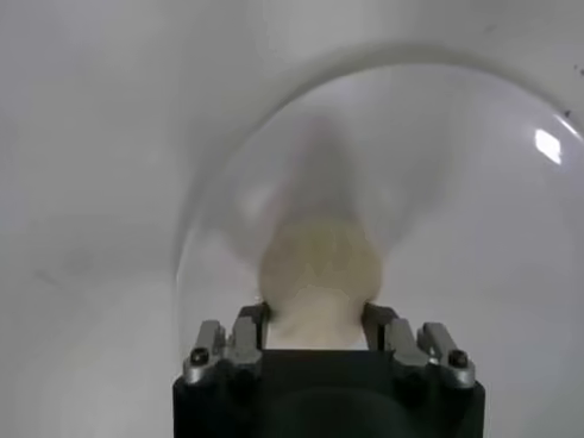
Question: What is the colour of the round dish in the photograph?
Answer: White.

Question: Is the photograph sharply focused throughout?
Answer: No, the image is rather blurry, particularly around the object between the gripper's fingers.

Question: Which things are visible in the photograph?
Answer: A black and silver gripper, a pale yellowish rounded object, and a white plate on a light surface are visible.

Question: At what distance from the camera does the plate at x=483, y=213 appear?
Answer: 27.7 cm.

